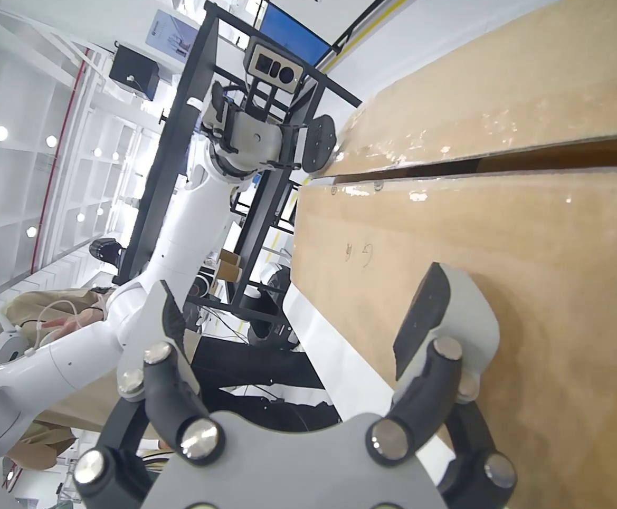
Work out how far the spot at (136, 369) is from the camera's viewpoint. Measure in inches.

3.1 in

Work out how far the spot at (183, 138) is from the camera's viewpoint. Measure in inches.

30.3 in

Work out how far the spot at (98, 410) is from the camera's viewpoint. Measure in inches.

26.8 in

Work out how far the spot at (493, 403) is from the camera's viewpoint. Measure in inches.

4.0 in

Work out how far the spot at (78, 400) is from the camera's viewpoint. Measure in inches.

26.3 in

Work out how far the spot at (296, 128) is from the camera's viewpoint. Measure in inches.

11.4 in

